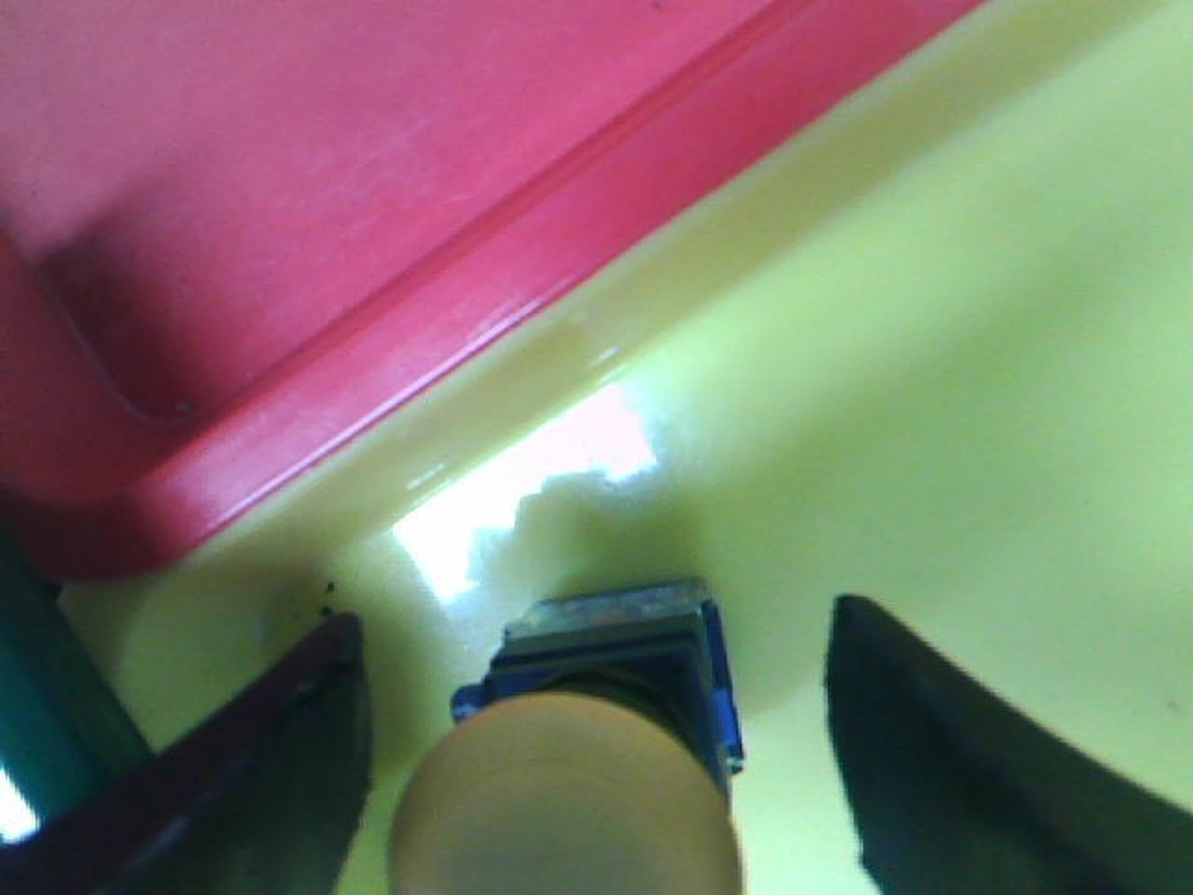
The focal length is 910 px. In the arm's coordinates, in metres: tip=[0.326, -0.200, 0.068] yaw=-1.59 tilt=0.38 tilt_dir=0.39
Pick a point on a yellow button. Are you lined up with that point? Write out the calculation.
Yellow button: pixel (565, 793)
Going straight down, the gripper lands at: (607, 676)
Offset right in the picture ≈ 0.000 m
Offset up in the picture ≈ -0.002 m
Picture right, in the arm's axes = (cos(yaw), sin(yaw)) = (cos(-1.59), sin(-1.59)) = (-0.019, -1.000)
Picture up, in the arm's axes = (-sin(yaw), cos(yaw)) = (1.000, -0.019)
Move = offset right × picture right + offset up × picture up = 0.000 × (-0.019, -1.000) + (-0.002) × (1.000, -0.019) = (-0.002, 0.000) m
Goal = tip + move = (0.326, -0.200) + (-0.002, 0.000) = (0.324, -0.200) m
Length of the move = √((-0.002)² + 0.000²) = 0.002 m
Lined up (within 0.02 m)? 0.002 < 0.02, so yes
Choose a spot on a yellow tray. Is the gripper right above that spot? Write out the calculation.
Yellow tray: pixel (932, 373)
Going straight down, the gripper lands at: (607, 676)
Offset right in the picture ≈ 0.048 m
Offset up in the picture ≈ 0.039 m
Picture right, in the arm's axes = (cos(yaw), sin(yaw)) = (cos(-1.59), sin(-1.59)) = (-0.019, -1.000)
Picture up, in the arm's axes = (-sin(yaw), cos(yaw)) = (1.000, -0.019)
Move = offset right × picture right + offset up × picture up = 0.048 × (-0.019, -1.000) + 0.039 × (1.000, -0.019) = (0.038, -0.049) m
Goal = tip + move = (0.326, -0.200) + (0.038, -0.049) = (0.364, -0.249) m
Length of the move = √(0.038² + (-0.049)²) = 0.062 m
Lined up (within 0.02 m)? 0.062 ≥ 0.02, so no
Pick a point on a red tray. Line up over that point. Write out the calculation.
Red tray: pixel (373, 185)
Going straight down, the gripper lands at: (607, 676)
Offset right in the picture ≈ -0.043 m
Offset up in the picture ≈ 0.074 m
Picture right, in the arm's axes = (cos(yaw), sin(yaw)) = (cos(-1.59), sin(-1.59)) = (-0.019, -1.000)
Picture up, in the arm's axes = (-sin(yaw), cos(yaw)) = (1.000, -0.019)
Move = offset right × picture right + offset up × picture up = -0.043 × (-0.019, -1.000) + 0.074 × (1.000, -0.019) = (0.075, 0.042) m
Goal = tip + move = (0.326, -0.200) + (0.075, 0.042) = (0.401, -0.158) m
Length of the move = √(0.075² + 0.042²) = 0.086 m
Lined up before moving (within 0.02 m)? 0.086 ≥ 0.02, so no
